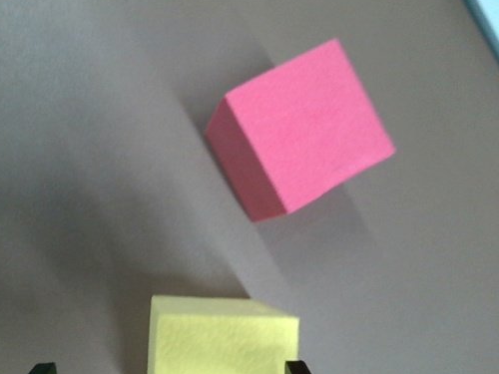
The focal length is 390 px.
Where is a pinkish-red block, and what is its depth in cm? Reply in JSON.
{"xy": [298, 130], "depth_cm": 16.8}
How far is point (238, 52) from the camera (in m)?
0.229
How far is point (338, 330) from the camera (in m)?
0.228
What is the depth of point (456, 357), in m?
0.238
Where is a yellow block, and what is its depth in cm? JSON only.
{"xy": [219, 350], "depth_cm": 15.3}
